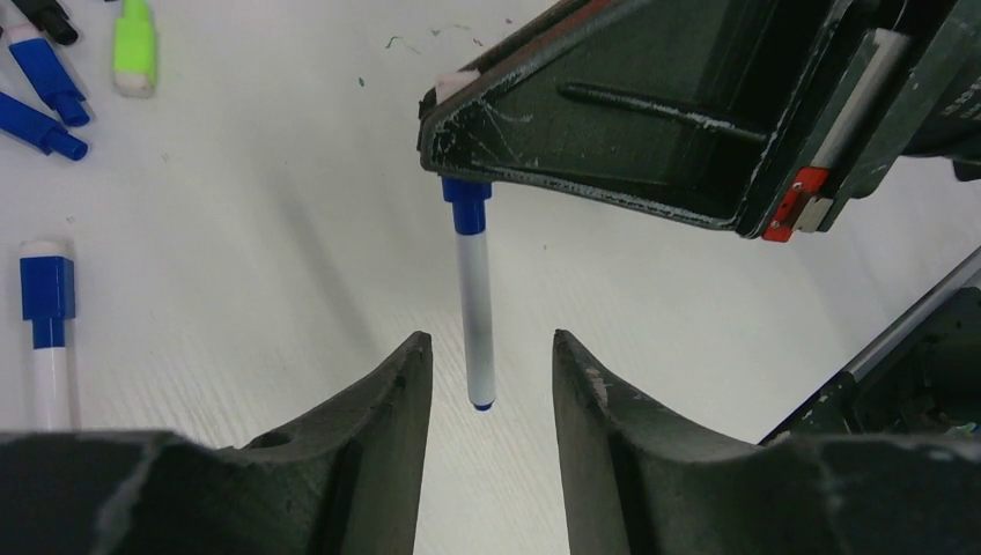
* **viewer distance to the thin white pen barrel at (471, 243) (meters):** 0.14
* **fingertip-to-blue cap at (45, 272) distance (meters):** 0.17
